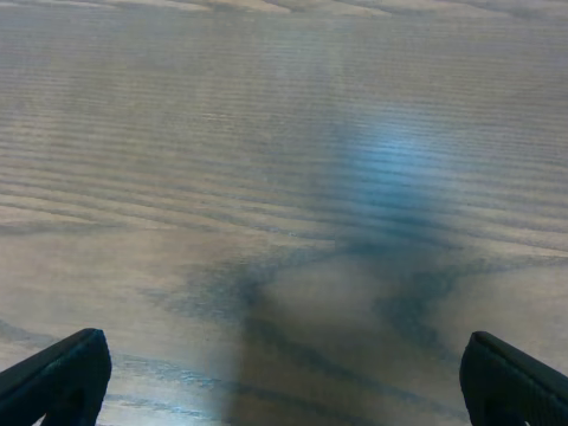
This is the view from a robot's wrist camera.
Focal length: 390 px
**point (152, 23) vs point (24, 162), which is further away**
point (152, 23)

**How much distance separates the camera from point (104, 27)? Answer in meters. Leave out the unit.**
0.288

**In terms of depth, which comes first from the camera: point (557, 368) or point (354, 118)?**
point (557, 368)

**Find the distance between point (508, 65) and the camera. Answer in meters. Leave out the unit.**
0.252

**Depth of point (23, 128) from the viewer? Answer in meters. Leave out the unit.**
0.251

